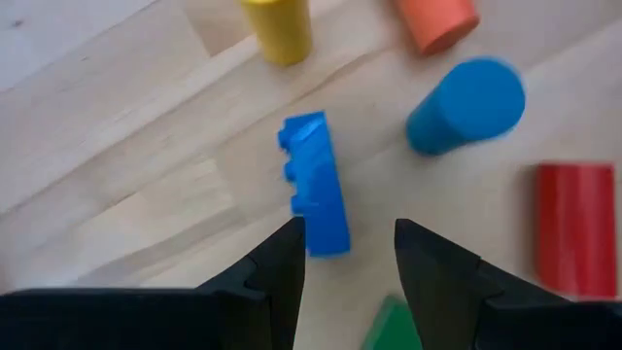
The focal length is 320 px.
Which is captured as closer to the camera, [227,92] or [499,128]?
[499,128]

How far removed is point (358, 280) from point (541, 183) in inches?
4.11

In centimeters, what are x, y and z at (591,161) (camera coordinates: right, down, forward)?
(14.7, -0.9, 16.5)

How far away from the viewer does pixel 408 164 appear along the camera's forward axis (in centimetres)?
17.1

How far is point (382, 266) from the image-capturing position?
17.0 centimetres

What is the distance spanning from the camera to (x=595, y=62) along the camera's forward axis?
166mm

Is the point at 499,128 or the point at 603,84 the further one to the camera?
the point at 603,84

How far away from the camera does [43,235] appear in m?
0.18

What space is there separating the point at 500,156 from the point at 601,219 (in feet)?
0.17

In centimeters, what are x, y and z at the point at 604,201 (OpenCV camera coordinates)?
(12.8, 1.0, 13.7)

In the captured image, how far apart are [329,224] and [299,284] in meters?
0.05

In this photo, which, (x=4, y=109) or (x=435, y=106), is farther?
(x=4, y=109)

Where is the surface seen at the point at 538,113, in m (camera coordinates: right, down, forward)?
(0.121, -0.035, 0.167)

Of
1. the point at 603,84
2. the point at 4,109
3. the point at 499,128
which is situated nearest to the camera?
the point at 499,128

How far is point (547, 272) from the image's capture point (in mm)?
147

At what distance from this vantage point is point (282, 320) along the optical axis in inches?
2.68

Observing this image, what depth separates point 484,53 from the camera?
170mm

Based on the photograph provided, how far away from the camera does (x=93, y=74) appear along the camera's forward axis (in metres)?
0.18

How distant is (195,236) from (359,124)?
11.1cm

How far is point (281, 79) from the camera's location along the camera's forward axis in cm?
17.7

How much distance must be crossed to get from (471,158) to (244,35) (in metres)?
0.14

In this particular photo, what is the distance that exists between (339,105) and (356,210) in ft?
0.19

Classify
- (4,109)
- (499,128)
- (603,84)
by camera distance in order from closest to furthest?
(499,128) → (603,84) → (4,109)
